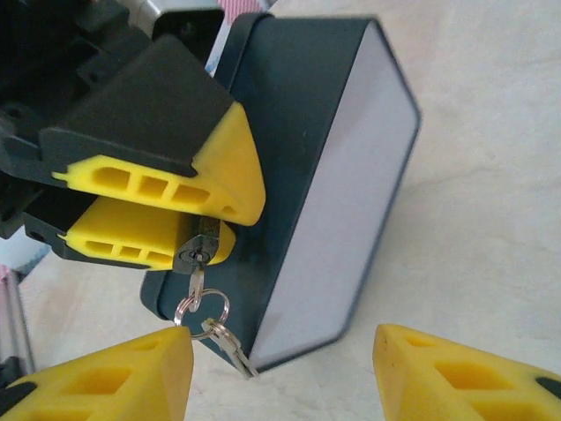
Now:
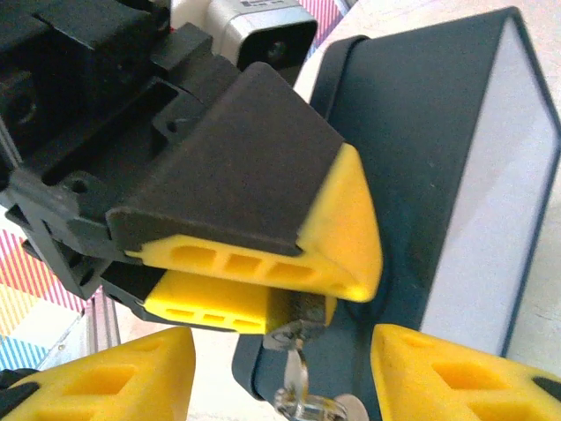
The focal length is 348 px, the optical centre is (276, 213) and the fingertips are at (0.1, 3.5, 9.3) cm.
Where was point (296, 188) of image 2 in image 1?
[194, 128]
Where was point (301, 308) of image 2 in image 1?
[200, 227]
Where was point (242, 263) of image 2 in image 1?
[151, 187]
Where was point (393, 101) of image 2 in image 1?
[282, 76]
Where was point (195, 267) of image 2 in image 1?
[112, 191]
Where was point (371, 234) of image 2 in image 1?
[255, 175]
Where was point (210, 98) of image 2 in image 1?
[126, 59]
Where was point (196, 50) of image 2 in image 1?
[114, 19]
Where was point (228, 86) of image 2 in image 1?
[142, 51]
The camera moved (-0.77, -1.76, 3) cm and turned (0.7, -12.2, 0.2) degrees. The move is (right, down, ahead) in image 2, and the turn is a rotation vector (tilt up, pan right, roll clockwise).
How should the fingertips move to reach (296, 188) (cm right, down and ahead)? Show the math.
In image 1: (194, 128)
Lens distortion: small
Without the rotation = (194, 128) rotated by (-0.7, 12.2, -0.2) degrees = (269, 135)
Parallax in y = 135 - 188 = -53 px
Pixels from centre = 135 - 213 = -78 px
Depth = (focal length · move down - pixels from centre · move ahead) / parallax = (348 · (-1.76) - (-78) · 3) / (-53) = (-612.48 - (-234)) / (-53) = -378.48 / (-53) = 7.1 cm
Right of the camera = (x - centre x) · depth / focal length = (296 - 276) · 7.1 / 348 = 0.4 cm
Down from the camera = (y - centre y) · depth / focal length = (188 - 213) · 7.1 / 348 = -0.5 cm
Offset = (right, down, depth) - fingertips = (0.4, -0.5, 7.1) - (0.1, 3.5, 9.3) = (0.3, -4.0, -2.2) cm
Is that point where the fingertips would close? no
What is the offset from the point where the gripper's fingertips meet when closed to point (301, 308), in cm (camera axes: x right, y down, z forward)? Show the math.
In image 1: (200, 227)
Lens distortion: small
Without the rotation = (200, 227) rotated by (-0.7, 12.2, -0.2) degrees = (275, 231)
Parallax in y = 231 - 308 = -77 px
Pixels from centre = 231 - 213 = 18 px
Depth = (focal length · move down - pixels from centre · move ahead) / parallax = (348 · (-1.76) - 18 · 3) / (-77) = (-612.48 - 54) / (-77) = -666.48 / (-77) = 8.7 cm
Right of the camera = (x - centre x) · depth / focal length = (301 - 276) · 8.7 / 348 = 0.6 cm
Down from the camera = (y - centre y) · depth / focal length = (308 - 213) · 8.7 / 348 = 2.4 cm
Offset = (right, down, depth) - fingertips = (0.6, 2.4, 8.7) - (0.1, 3.5, 9.3) = (0.5, -1.1, -0.6) cm
Is that point where the fingertips would close? maybe
